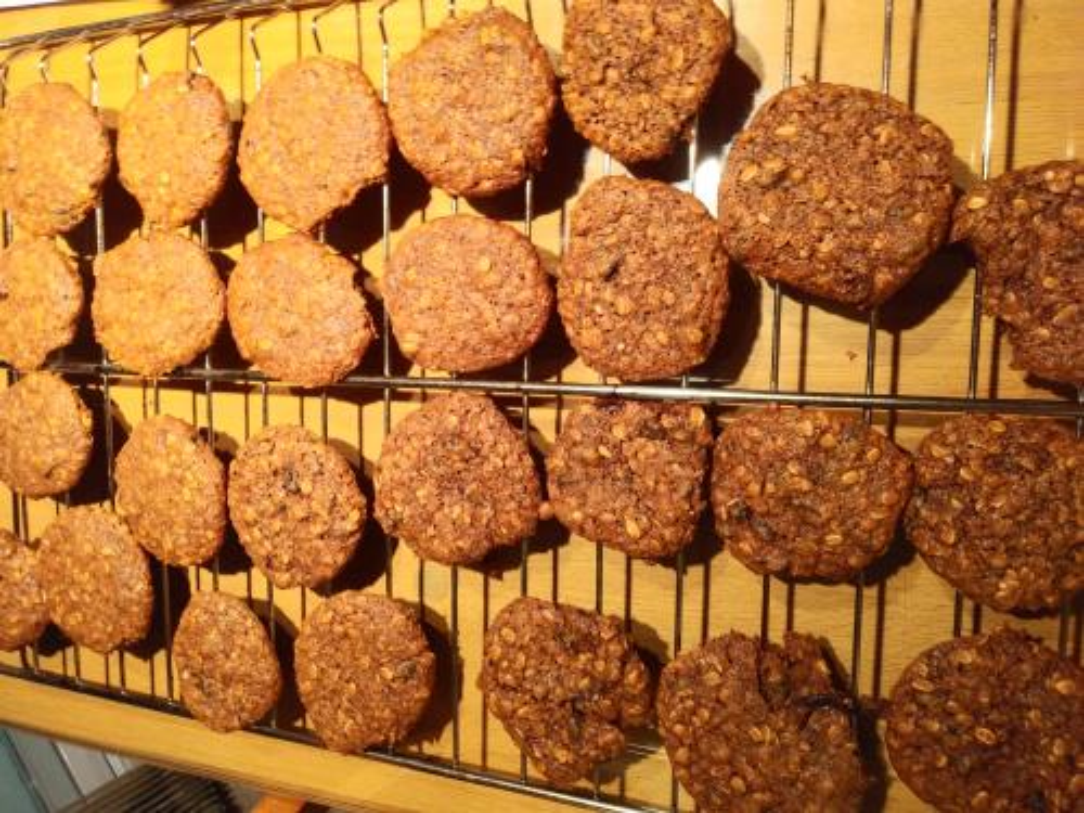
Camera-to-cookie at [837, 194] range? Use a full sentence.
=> The camera sees the cookie at [837, 194] at a depth of 39.6 centimetres.
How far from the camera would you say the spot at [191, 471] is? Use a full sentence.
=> Seen from the camera, the spot at [191, 471] lies at a depth of 49.8 centimetres.
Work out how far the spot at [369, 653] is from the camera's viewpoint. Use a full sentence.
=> The spot at [369, 653] sits 47.2 centimetres from the camera.
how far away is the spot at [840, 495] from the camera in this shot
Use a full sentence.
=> The photo places the spot at [840, 495] at a depth of 40.2 centimetres.
